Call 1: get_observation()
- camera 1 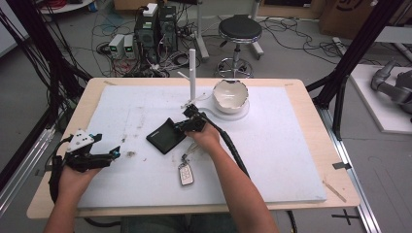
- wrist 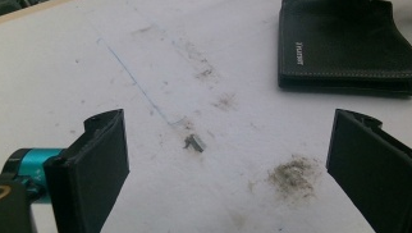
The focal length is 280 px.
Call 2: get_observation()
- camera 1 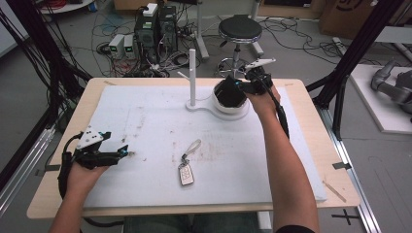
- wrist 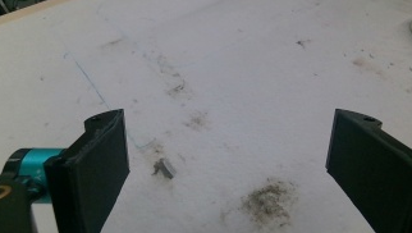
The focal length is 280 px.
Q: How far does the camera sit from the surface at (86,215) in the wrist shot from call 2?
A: 7.2 cm.
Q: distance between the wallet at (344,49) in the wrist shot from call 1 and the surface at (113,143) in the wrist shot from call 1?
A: 20.1 cm.
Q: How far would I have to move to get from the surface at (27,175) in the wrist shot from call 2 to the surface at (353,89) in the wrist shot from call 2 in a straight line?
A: 21.3 cm.
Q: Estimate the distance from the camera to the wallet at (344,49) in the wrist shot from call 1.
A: 22.1 cm.
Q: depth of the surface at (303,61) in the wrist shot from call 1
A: 21.6 cm.
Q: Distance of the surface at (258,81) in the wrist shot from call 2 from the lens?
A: 22.3 cm.
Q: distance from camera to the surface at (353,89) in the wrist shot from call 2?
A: 21.0 cm.
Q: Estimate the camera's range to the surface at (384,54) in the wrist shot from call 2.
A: 23.4 cm.
